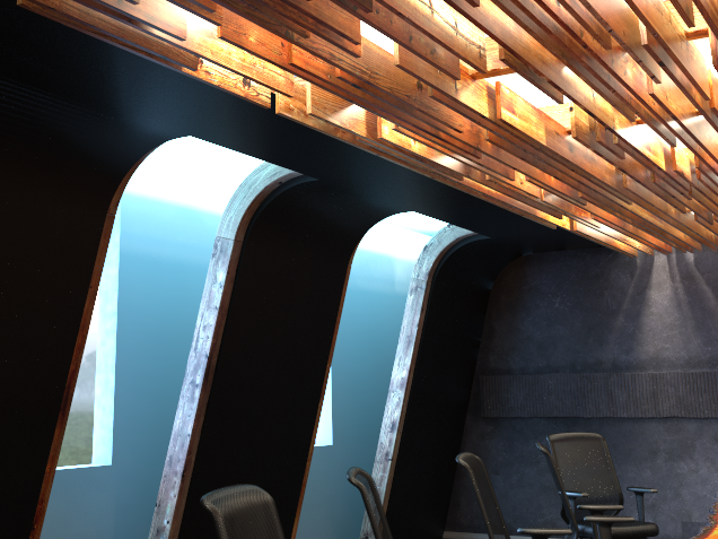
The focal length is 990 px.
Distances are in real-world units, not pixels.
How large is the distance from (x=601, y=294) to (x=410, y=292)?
2205 millimetres

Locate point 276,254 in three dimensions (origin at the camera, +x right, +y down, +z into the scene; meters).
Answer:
(-0.64, -0.12, 7.68)

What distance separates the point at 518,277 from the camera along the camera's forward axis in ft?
37.4

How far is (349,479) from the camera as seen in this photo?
4.22m

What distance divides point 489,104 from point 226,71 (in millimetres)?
1447

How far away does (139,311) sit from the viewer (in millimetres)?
8033

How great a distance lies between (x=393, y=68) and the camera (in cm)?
466

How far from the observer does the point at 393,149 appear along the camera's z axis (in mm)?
5705

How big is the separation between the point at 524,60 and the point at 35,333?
325cm

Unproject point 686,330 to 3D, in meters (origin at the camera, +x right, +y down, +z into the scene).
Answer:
(3.34, 0.60, 10.48)

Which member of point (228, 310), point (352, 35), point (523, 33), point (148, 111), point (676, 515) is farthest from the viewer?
point (676, 515)

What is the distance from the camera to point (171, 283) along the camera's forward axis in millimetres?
8411

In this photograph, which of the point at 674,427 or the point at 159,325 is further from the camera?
the point at 674,427

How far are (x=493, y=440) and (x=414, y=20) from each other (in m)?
8.24

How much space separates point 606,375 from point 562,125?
5.32 m

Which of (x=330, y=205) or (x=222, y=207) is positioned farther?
(x=222, y=207)

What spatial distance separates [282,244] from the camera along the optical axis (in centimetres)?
772

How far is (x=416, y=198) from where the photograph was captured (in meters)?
7.82

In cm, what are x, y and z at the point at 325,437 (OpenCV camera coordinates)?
(-35, 172, 1060)

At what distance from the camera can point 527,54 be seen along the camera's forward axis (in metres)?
4.23

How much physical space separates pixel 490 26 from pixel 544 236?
20.6 ft

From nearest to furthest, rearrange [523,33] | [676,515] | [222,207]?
[523,33]
[222,207]
[676,515]

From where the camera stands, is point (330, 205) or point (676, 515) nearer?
point (330, 205)
